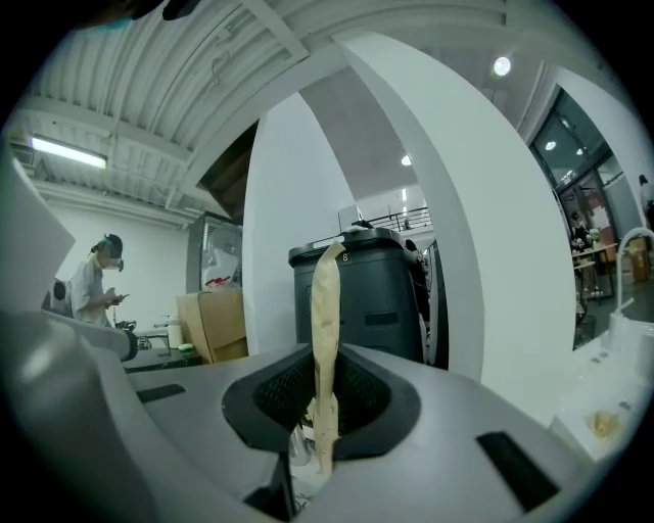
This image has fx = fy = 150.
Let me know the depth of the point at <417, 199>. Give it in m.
5.056 m
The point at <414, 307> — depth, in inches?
20.7 in
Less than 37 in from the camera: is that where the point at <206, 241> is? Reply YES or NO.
NO
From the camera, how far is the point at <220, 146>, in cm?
116.9 cm
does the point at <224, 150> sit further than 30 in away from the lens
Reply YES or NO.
YES
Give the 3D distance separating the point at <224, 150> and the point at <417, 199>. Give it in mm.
6010 mm
